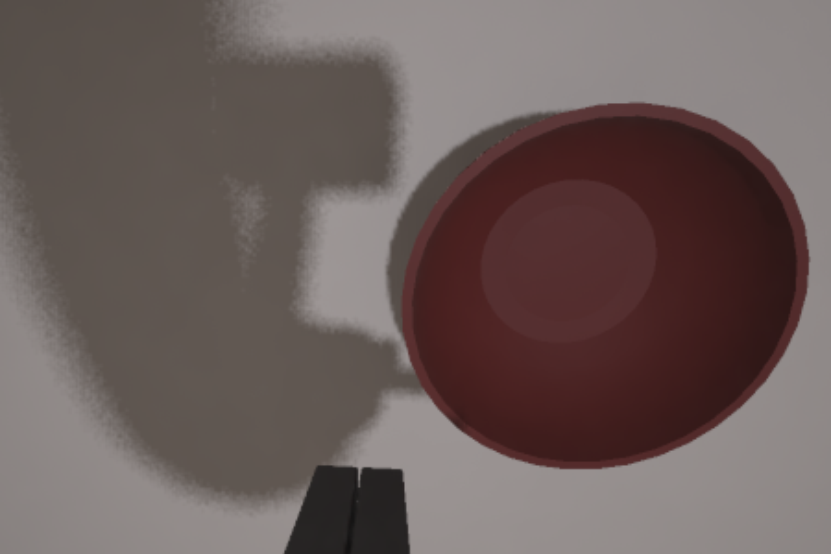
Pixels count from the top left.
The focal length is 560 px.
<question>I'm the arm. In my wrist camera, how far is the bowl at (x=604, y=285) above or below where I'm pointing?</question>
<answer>1.2 cm up</answer>
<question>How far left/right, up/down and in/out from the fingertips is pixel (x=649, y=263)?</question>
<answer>9.0 cm right, 2.0 cm up and 8.9 cm forward</answer>
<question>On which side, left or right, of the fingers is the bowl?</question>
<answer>Right</answer>
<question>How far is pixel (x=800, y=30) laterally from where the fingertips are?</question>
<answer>12.2 cm right</answer>
